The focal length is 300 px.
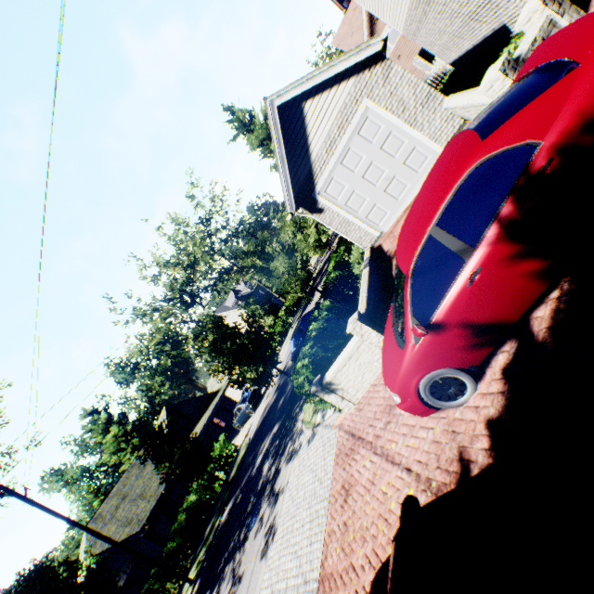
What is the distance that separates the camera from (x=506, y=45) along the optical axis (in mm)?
9719

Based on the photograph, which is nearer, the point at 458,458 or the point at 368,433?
the point at 458,458

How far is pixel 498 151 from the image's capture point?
2836 mm

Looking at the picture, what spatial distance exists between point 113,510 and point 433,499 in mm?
36435

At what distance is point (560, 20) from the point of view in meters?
4.78

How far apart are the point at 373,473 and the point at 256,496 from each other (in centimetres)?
944

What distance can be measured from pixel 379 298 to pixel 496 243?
18.2 feet

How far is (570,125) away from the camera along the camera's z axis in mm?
2520

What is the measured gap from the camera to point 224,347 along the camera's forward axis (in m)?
12.9

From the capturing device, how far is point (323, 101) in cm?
966

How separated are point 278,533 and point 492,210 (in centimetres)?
1031

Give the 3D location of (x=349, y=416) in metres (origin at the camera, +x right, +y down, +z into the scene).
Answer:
(1.53, 3.48, 8.67)

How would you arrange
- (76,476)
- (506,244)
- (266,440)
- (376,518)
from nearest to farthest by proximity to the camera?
(506,244) < (376,518) < (266,440) < (76,476)

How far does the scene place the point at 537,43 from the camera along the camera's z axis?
4805 millimetres

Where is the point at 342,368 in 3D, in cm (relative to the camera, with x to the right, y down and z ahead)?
(123, 191, 798)

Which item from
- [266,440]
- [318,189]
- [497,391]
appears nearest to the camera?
[497,391]

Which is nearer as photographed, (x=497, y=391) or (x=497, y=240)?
(x=497, y=240)

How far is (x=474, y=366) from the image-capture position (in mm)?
3787

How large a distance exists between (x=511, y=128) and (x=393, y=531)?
5.40m

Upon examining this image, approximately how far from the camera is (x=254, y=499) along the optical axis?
1292 cm

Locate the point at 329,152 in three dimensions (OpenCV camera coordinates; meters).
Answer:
(1.12, -5.05, 10.39)

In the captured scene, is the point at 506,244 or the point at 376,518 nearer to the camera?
the point at 506,244

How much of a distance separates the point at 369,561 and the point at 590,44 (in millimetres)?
6816
